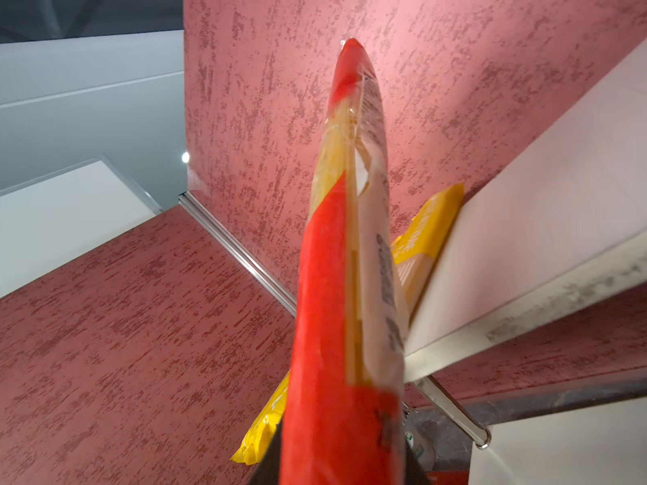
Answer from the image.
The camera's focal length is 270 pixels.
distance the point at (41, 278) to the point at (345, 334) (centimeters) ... 92.1
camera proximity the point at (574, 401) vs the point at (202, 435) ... point at (202, 435)
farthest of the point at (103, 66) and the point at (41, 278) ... point at (103, 66)
